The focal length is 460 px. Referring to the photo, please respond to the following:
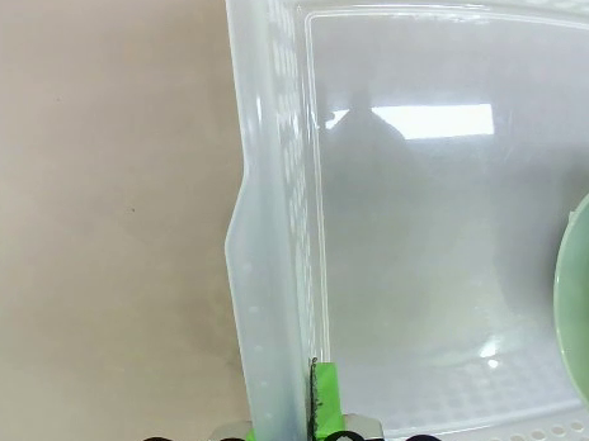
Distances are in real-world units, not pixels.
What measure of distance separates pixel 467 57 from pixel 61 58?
0.550ft

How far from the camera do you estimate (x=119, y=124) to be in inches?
7.08

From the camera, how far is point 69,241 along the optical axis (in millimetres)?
190

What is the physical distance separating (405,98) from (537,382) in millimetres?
167

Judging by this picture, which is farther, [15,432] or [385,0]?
[15,432]

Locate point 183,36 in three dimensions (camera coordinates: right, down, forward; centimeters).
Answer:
(-4.4, -7.5, 17.3)

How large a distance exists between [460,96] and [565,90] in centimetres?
5.5

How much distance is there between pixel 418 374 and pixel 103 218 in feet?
0.557

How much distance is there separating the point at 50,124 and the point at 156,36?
0.194 ft

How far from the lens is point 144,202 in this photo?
0.189 m

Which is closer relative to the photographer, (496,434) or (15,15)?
(15,15)

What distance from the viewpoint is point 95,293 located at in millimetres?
197

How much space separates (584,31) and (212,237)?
19.7 centimetres

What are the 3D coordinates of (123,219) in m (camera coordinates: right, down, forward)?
(-0.074, -0.001, 0.190)

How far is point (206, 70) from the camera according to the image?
178mm

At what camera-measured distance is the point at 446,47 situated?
0.172 metres

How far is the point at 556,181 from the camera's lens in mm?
190

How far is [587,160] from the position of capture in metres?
0.188

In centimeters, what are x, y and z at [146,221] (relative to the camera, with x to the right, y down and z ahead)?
(-6.4, 0.0, 19.1)

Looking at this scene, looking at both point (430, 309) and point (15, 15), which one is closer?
point (15, 15)

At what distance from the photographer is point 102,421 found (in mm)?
215
